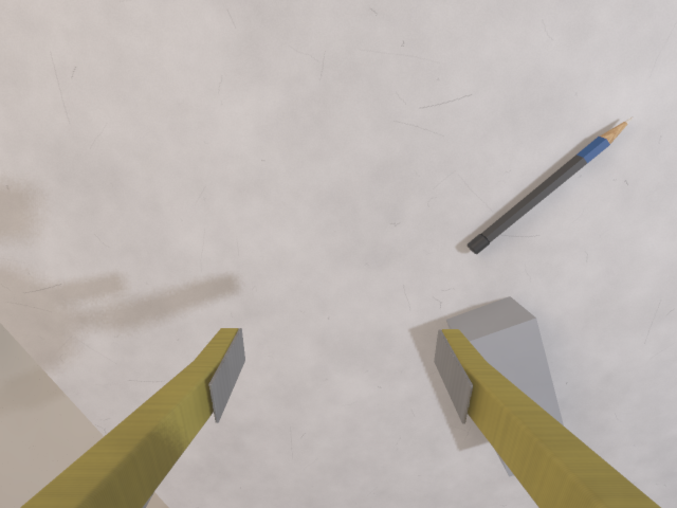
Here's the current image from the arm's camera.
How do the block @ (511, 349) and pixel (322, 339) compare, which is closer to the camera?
The block @ (511, 349)
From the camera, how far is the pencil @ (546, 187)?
19.8 cm
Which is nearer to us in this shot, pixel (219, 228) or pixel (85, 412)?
Pixel (219, 228)
